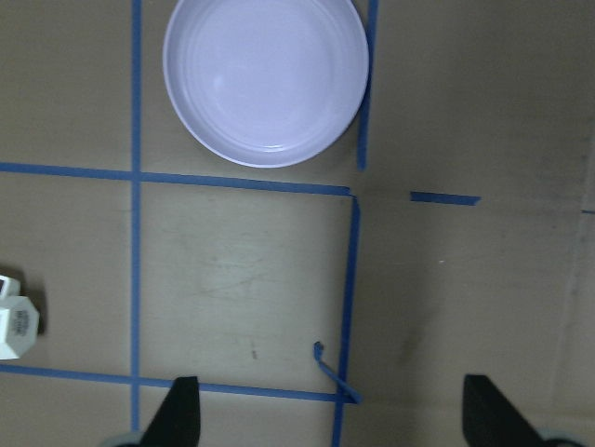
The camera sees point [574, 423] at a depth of 49.7 cm.
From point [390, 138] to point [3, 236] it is 44.2 cm.
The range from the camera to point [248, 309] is 48.7 cm.
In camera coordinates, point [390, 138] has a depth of 45.1 cm.
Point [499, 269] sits 47.0 cm from the camera.
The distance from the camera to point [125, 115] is 45.6 cm.
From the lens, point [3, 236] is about 48.2 cm away.
